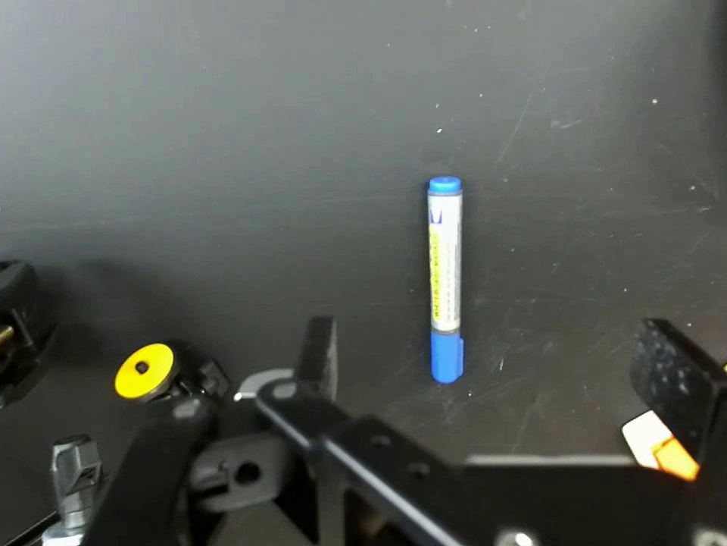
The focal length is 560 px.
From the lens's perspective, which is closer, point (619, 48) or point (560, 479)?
point (560, 479)

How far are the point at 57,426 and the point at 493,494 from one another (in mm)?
361

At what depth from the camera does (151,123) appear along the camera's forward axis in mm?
292

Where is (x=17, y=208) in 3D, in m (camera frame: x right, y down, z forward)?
(-0.184, -0.035, 0.305)

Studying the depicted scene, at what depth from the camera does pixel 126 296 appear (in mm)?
329

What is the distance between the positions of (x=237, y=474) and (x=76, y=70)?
24.7 centimetres

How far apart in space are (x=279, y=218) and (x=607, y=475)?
0.250 meters

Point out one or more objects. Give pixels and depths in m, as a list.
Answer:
- black tabletop [200, 136]: 0.296 m
- blue-capped marker [445, 261]: 0.316 m

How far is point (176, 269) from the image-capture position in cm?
32.5

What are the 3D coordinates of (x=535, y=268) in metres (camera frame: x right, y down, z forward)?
(0.106, -0.003, 0.340)

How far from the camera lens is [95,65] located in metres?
0.281

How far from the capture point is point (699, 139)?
12.40 inches

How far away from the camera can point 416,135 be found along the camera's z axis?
11.94 inches

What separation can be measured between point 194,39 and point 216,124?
0.042 metres

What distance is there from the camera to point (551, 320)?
357 millimetres

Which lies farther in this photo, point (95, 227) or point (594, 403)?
point (594, 403)

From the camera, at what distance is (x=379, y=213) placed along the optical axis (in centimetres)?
31.9
